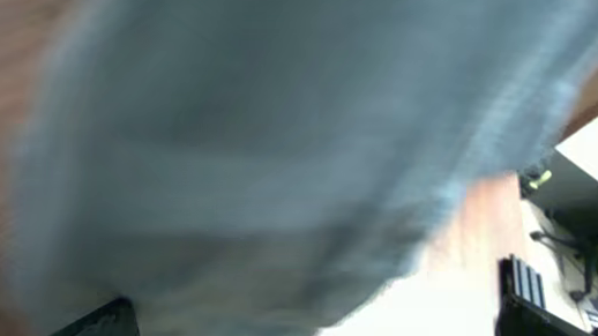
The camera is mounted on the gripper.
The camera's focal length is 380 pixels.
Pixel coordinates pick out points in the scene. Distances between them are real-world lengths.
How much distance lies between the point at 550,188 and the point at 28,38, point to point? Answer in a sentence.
Taking depth into account, the point at 550,188 and the point at 28,38 are 2.90 m apart.
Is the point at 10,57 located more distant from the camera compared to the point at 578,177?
no
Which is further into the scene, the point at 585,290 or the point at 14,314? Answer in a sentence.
Comparing the point at 14,314 and the point at 585,290, the more distant object is the point at 585,290.
